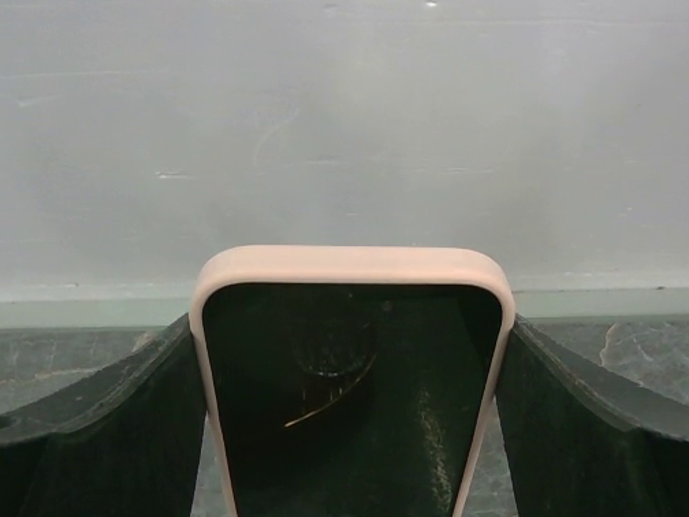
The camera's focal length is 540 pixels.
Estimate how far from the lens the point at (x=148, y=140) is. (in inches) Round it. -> About 11 in
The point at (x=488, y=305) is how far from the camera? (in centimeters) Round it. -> About 12 cm
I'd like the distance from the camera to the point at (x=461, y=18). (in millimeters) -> About 227 mm
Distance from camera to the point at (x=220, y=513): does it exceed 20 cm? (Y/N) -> Y
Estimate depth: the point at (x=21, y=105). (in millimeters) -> About 264 mm
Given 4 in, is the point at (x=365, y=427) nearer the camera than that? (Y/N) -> N
